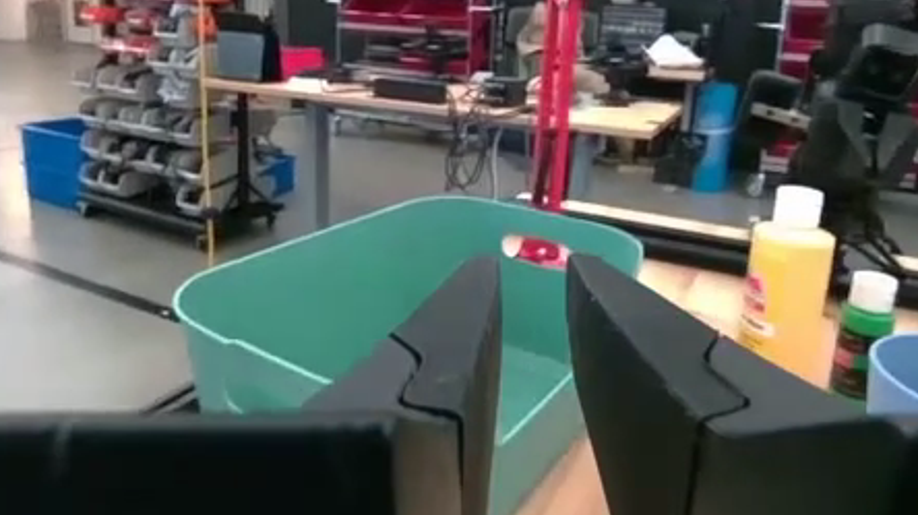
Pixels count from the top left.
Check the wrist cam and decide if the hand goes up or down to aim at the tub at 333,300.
down

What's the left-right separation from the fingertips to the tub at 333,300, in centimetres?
left: 10.9 centimeters

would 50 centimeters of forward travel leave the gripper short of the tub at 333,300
no

